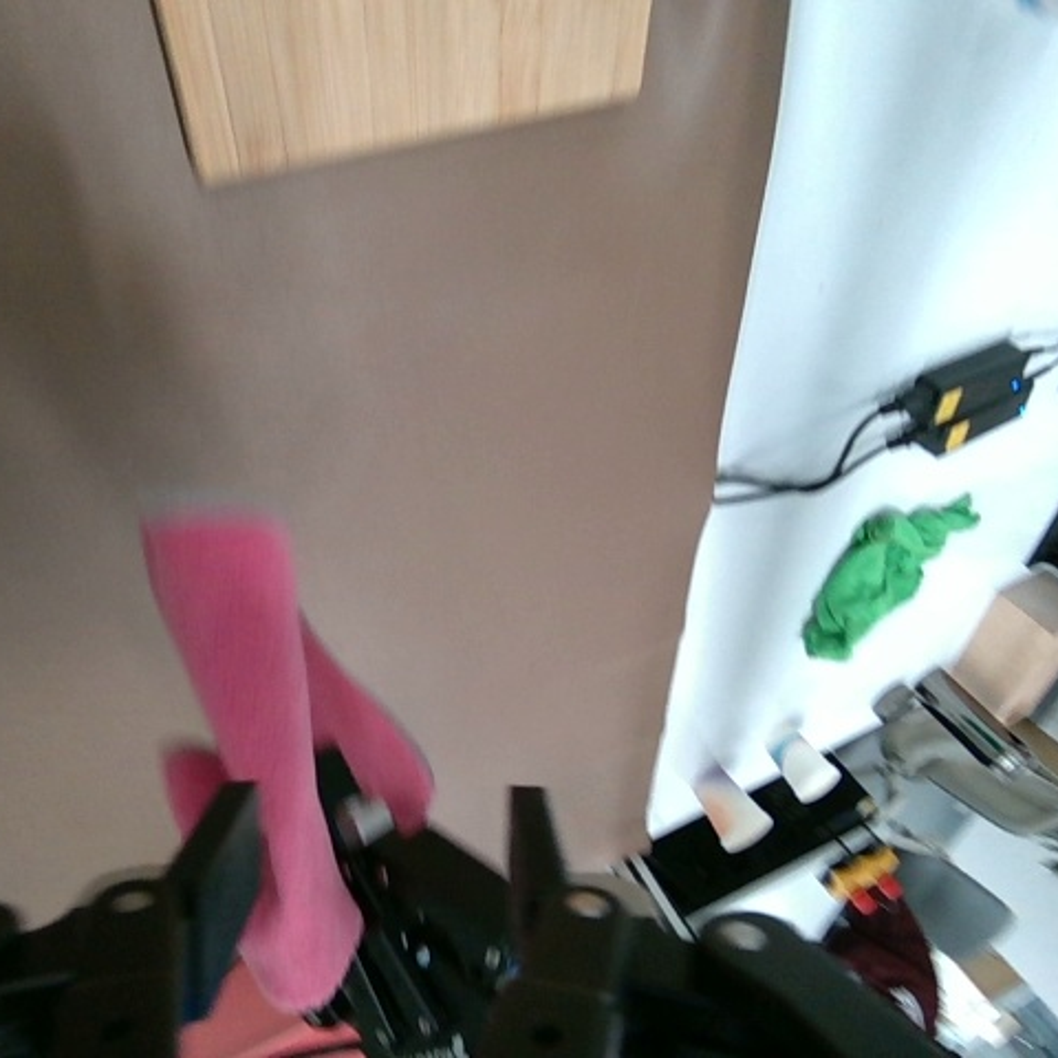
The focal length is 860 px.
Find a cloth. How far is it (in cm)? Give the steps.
Position in the image: (878, 574)
Edges: (807, 653), (932, 508)
Size in the image = √((932 − 807)² + (653 − 508)²) = 191 px
Physical size ≈ 22.6 cm
Depth = focal length × physical size / size in the image = 860 × 22.6 / 191 = 101.8 cm
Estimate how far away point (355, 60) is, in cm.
38.6
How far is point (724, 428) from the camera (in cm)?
70.7
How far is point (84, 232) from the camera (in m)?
0.395
